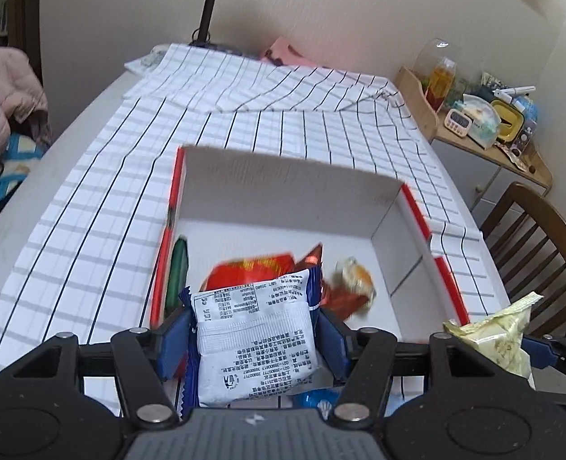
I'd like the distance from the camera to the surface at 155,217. ~40.0 cm
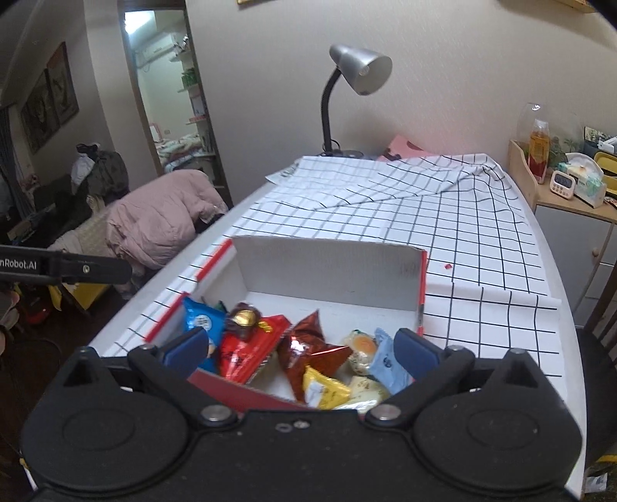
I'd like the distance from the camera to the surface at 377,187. ~72.0 cm
